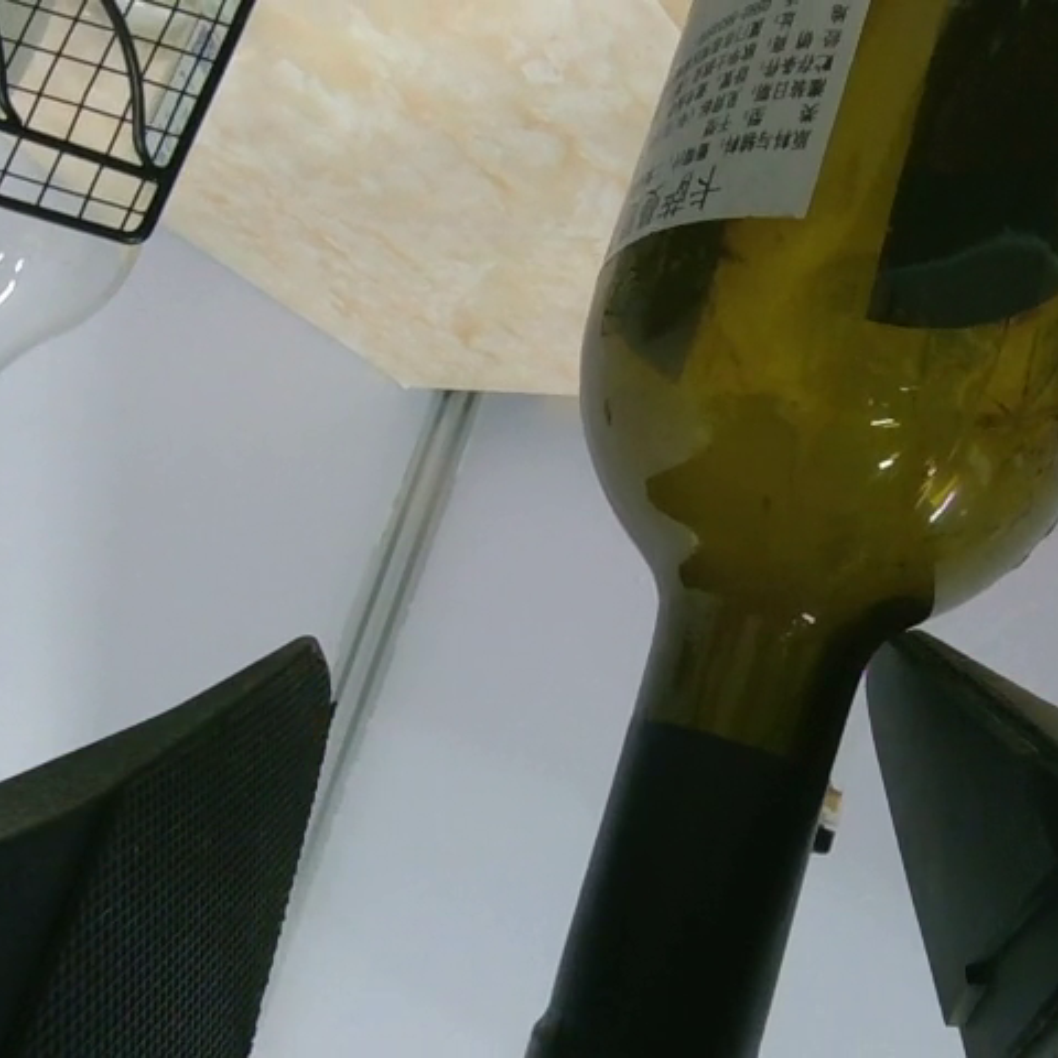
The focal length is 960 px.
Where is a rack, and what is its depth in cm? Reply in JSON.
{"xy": [27, 104], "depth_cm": 26.8}
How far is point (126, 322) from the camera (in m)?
0.637
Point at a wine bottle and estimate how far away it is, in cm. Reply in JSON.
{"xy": [858, 309], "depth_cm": 10.7}
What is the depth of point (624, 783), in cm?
11.8
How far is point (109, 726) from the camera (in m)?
0.659
